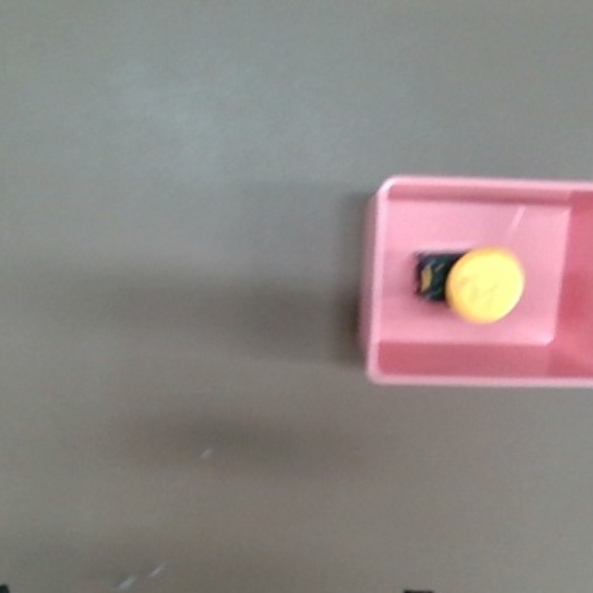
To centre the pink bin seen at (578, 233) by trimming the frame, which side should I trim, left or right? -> Left.
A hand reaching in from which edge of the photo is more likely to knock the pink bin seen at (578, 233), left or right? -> Right.
